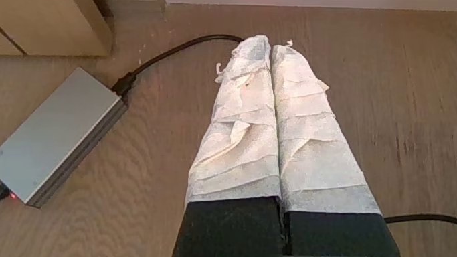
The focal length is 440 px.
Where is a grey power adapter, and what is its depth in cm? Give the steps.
Location: (44, 150)
Endpoints: (8, 188), (107, 87)
Size in the image = sqrt((107 - 8)^2 + (188 - 87)^2) = 141 px
Physical size ≈ 20.6 cm
Depth = focal length * physical size / size in the image = 440 * 20.6 / 141 = 64.3 cm
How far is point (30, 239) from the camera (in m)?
0.684
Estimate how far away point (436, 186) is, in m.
0.688
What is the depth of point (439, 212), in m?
0.672
